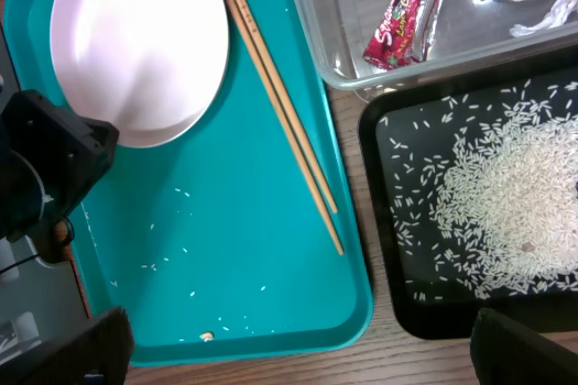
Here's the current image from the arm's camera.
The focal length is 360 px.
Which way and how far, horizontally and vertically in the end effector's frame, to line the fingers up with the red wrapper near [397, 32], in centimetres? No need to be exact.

7cm right; 7cm up.

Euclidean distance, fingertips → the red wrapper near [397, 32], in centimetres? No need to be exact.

24cm.

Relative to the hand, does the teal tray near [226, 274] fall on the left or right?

Left.

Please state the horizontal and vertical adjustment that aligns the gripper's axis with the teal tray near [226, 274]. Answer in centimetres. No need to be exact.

7cm left; 14cm down.

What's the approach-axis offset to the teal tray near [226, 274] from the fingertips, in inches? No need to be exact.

8in.

